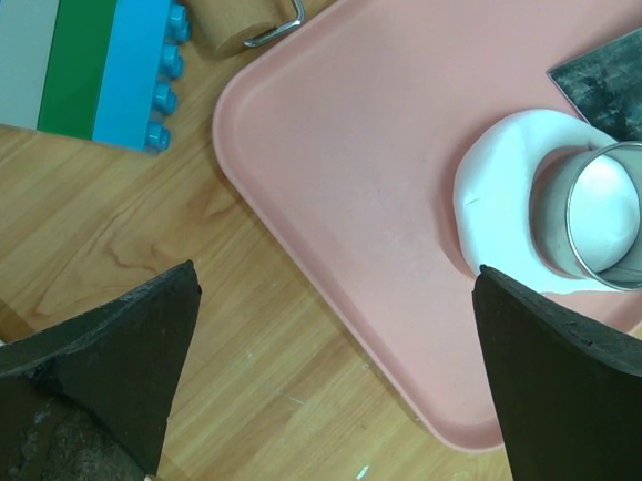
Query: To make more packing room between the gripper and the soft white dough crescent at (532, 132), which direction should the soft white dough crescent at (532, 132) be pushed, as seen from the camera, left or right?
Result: Right.
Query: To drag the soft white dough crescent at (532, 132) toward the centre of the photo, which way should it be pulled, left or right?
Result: Left.
